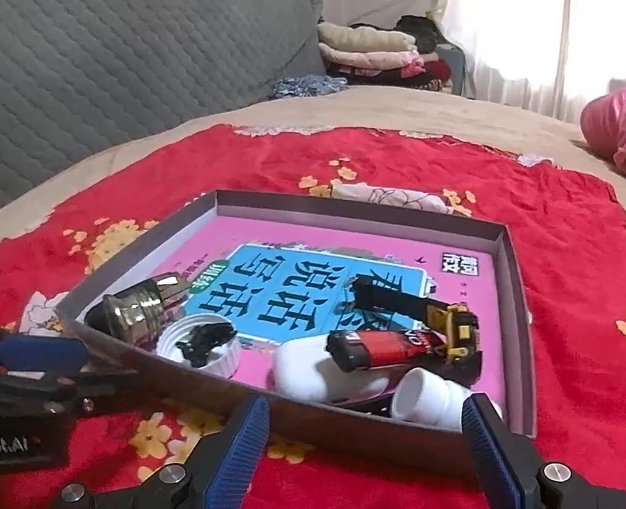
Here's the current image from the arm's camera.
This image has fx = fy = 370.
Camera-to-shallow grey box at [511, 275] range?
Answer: 24.5 cm
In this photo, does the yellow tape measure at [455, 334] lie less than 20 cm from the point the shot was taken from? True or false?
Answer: true
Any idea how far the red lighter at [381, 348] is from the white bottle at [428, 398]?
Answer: 4.1 cm
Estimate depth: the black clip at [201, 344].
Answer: 20.0 cm
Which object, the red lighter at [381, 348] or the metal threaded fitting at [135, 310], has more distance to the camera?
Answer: the metal threaded fitting
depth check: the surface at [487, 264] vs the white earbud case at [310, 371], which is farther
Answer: the surface at [487, 264]
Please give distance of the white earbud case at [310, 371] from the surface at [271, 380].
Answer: 3.3 cm
